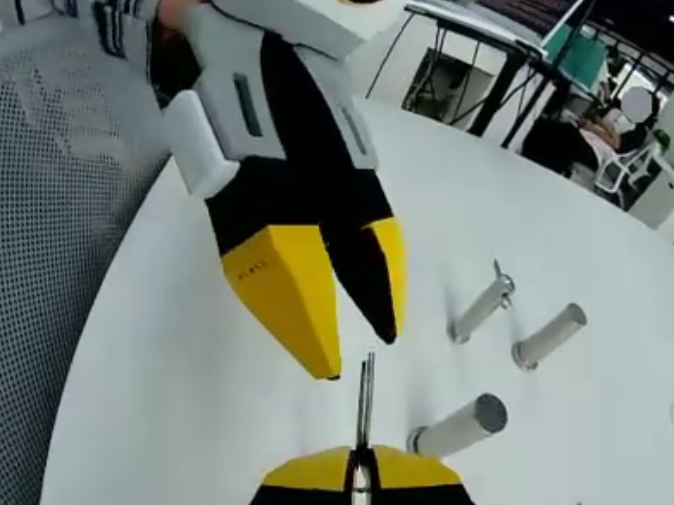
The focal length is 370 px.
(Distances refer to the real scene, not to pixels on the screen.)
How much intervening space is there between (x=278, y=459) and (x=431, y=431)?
8.1cm

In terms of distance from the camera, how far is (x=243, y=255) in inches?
3.96

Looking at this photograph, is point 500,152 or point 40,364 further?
point 500,152

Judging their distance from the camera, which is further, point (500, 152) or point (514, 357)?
point (500, 152)

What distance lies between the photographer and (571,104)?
7.685ft

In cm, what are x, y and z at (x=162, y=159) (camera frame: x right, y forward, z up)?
(-15.5, 29.5, 8.6)

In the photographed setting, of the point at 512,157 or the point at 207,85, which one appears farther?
the point at 512,157

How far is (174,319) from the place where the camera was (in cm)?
19.7

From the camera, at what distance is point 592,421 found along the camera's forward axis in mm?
226

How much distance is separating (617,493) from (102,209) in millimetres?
469

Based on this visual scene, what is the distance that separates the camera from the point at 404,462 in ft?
0.30

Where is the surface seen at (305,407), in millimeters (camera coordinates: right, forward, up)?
(-17, 184, -83)

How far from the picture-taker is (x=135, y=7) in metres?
0.12

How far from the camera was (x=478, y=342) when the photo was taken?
250mm

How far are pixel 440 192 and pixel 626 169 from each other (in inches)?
95.62

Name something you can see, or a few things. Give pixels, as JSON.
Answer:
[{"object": "cotter pin", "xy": [364, 400]}]

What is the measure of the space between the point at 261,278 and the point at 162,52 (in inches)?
4.44

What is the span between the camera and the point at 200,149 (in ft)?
0.31
